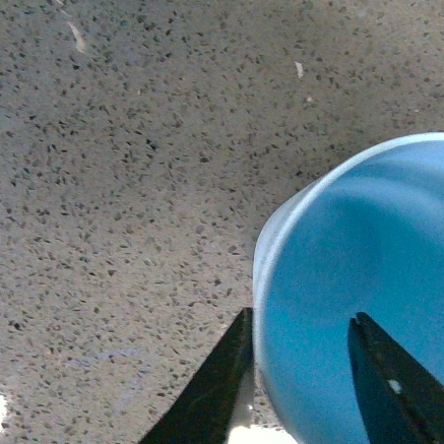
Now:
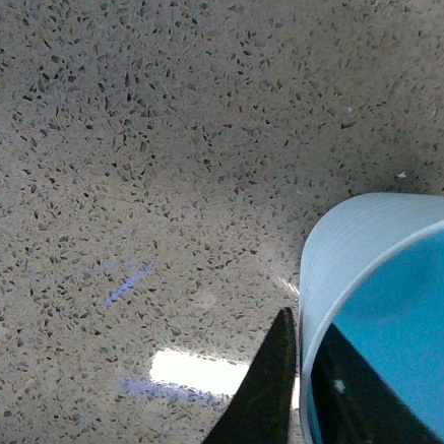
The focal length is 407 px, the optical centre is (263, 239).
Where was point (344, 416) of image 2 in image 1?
on the gripper
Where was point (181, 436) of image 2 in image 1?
out of view
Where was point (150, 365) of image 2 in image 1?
out of view
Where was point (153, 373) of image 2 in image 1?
out of view
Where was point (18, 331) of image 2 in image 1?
out of view
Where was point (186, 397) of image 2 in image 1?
out of view
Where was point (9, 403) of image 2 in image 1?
out of view
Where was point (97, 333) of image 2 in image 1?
out of view
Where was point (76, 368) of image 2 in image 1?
out of view
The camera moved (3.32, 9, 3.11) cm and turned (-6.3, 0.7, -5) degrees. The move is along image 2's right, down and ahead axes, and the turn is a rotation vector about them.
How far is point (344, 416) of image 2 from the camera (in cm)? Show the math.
Match in image 1: it moves with the camera, so can't triangulate
Depth ≈ 7.1 cm
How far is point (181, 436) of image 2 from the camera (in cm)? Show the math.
Match in image 1: out of view, so can't triangulate
Depth ≈ 17.0 cm
